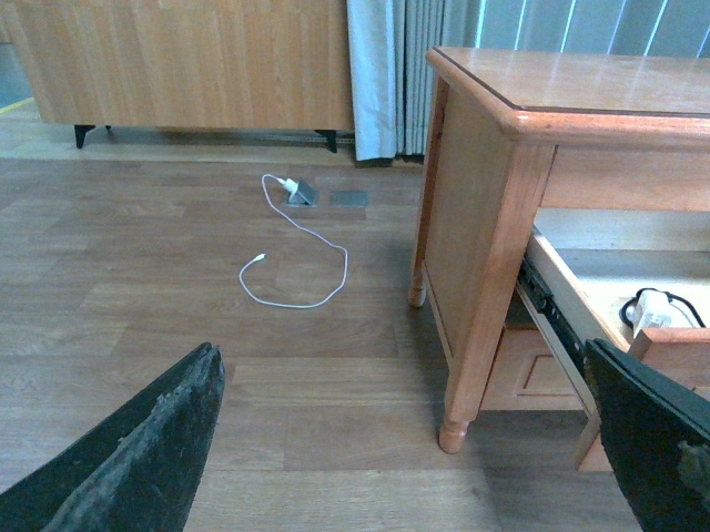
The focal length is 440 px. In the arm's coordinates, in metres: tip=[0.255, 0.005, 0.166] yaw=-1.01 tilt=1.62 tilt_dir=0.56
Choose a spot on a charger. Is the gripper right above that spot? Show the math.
Charger: pixel (655, 313)
Spot straight below the gripper: below the picture
Gap right in the picture ≈ 0.271 m
Gap up in the picture ≈ 0.256 m
Picture right, in the arm's axes = (cos(yaw), sin(yaw)) = (cos(-1.01), sin(-1.01)) = (0.532, -0.847)
Picture up, in the arm's axes = (-sin(yaw), cos(yaw)) = (0.847, 0.532)
Move = gap right * picture right + gap up * picture up = 0.271 * (0.532, -0.847) + 0.256 * (0.847, 0.532) = (0.361, -0.093) m
Goal = tip + move = (0.255, 0.005) + (0.361, -0.093) = (0.616, -0.088) m
Length of the move = sqrt(0.361^2 + (-0.093)^2) = 0.373 m
Lined up (within 0.02 m)? 0.373 >= 0.02, so no
